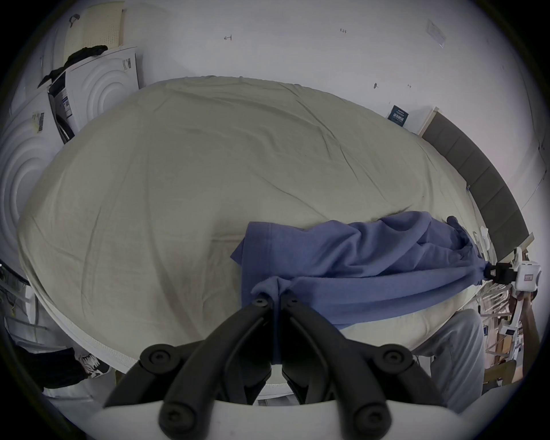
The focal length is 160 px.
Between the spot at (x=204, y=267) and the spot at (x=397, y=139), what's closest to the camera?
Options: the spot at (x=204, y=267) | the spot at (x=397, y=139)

the spot at (x=204, y=267)

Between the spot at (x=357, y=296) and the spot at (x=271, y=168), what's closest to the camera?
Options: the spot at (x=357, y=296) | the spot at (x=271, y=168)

the spot at (x=357, y=296)

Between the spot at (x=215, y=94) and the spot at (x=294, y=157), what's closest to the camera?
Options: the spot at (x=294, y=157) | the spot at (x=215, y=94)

the spot at (x=294, y=157)

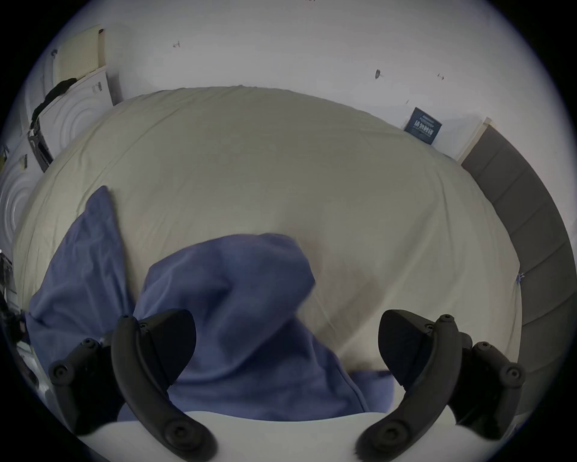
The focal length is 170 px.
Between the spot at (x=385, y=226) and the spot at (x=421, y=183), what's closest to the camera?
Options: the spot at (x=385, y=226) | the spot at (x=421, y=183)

the spot at (x=385, y=226)

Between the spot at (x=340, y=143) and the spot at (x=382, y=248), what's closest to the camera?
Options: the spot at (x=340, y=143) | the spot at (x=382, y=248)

the spot at (x=382, y=248)

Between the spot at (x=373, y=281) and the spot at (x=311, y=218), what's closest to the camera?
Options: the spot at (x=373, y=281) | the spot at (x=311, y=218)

the spot at (x=373, y=281)

